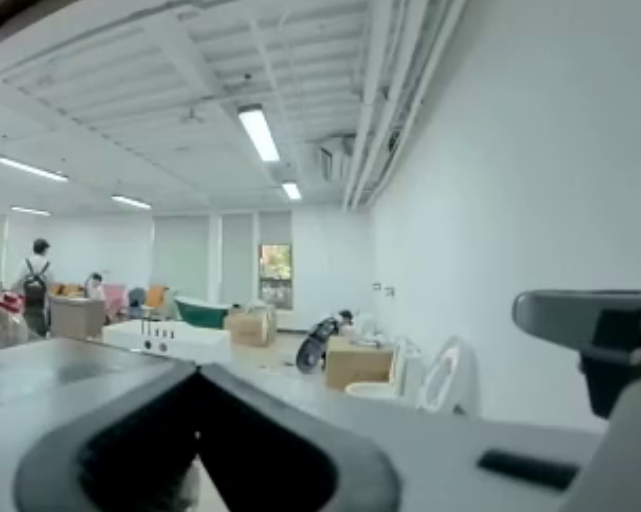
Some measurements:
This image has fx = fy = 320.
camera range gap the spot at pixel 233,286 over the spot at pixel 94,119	12 ft
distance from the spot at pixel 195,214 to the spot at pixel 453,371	17 ft
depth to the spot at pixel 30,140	8 ft
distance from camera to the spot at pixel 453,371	6 ft
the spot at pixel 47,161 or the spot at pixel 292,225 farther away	the spot at pixel 292,225
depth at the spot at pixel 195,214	19 ft
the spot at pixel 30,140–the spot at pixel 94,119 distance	3 ft
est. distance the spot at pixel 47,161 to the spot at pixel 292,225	15 ft
